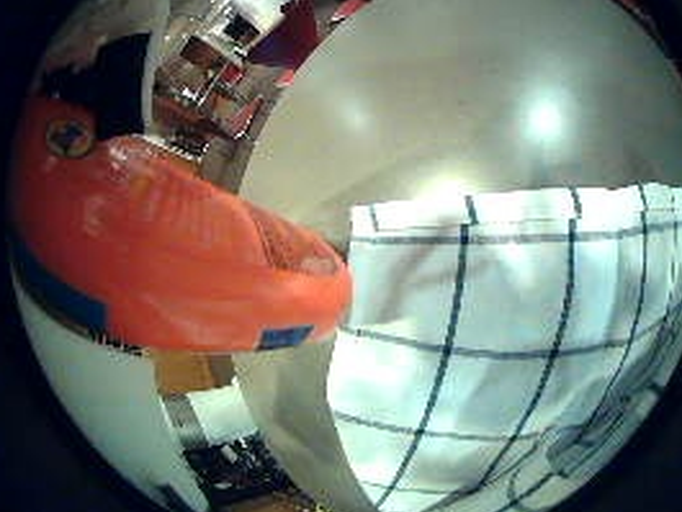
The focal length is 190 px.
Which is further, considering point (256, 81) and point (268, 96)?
point (256, 81)

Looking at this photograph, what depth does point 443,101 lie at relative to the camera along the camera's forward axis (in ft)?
0.314

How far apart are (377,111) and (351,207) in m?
0.085

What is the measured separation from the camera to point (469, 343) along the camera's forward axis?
81 mm

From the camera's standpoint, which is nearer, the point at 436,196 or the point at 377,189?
the point at 436,196

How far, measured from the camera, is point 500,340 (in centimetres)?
7.2

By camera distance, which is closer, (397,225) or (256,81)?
(397,225)

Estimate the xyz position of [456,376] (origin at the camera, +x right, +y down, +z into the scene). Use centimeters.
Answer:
(5.6, 6.6, 8.3)

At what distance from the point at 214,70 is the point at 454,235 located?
5.751 m

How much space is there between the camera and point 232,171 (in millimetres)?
1975

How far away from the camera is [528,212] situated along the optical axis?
0.066 meters

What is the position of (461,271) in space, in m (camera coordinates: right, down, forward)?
(0.059, 0.010, 0.086)

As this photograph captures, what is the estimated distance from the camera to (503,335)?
0.072m

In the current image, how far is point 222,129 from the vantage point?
3.618 feet

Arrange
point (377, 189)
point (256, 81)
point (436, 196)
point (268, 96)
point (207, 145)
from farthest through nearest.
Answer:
point (207, 145), point (256, 81), point (268, 96), point (377, 189), point (436, 196)

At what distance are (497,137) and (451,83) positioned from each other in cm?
6.2

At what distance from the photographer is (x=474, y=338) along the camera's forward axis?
80 millimetres

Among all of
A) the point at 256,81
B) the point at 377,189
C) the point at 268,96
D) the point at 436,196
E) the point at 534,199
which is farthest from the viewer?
the point at 256,81

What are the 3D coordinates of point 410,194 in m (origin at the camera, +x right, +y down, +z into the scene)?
(0.042, -0.037, 0.109)

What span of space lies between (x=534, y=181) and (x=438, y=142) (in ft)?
0.206

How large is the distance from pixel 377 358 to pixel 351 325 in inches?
1.00

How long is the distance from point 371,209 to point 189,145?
4.805 meters

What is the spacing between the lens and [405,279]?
0.340 feet
